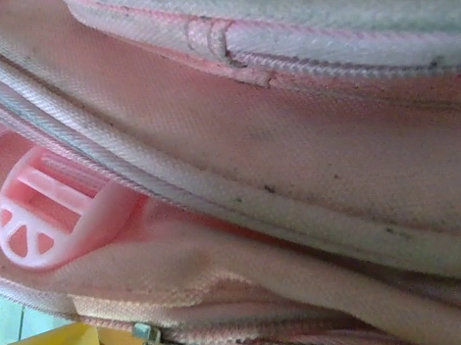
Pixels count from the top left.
Viewed in portrait after an anticlockwise quarter-turn, does the metal zipper slider @ (152, 333) lie toward the bottom or top?
bottom
Suppose the pink plastic buckle @ (60, 211) gets bumped rightward in the photo. Does that move it toward the centre?
yes
To stop the metal zipper slider @ (152, 333) from being pushed sideways into the pink plastic buckle @ (60, 211), which side of the metal zipper slider @ (152, 333) should a stopper go on, left or right, as the camera sees it?
left
If this image loads line by line from the top down, which of the metal zipper slider @ (152, 333) or the pink plastic buckle @ (60, 211) appears on screen first?
the pink plastic buckle
